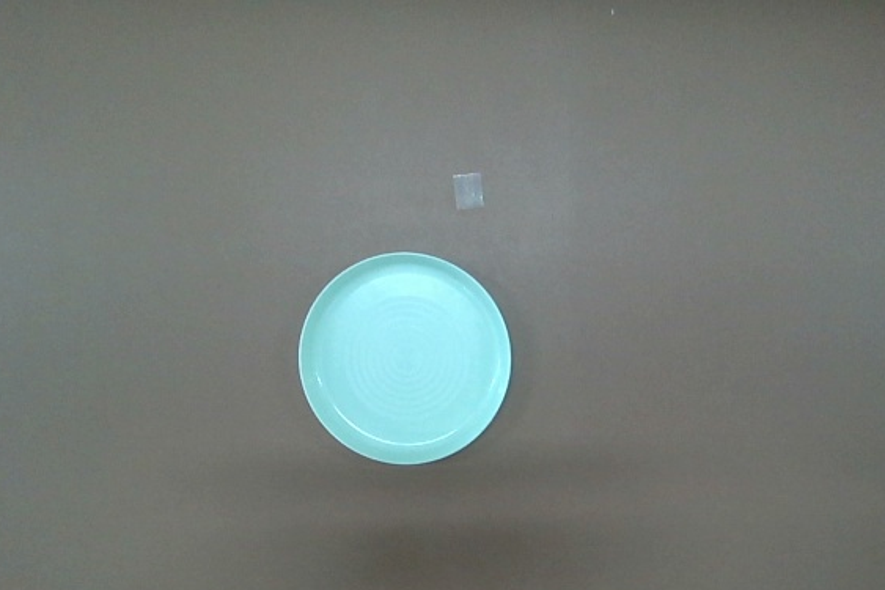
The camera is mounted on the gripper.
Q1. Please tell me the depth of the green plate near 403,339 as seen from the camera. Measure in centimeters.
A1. The green plate near 403,339 sits about 53.9 cm away.

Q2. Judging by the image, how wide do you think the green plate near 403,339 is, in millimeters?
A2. 184 mm

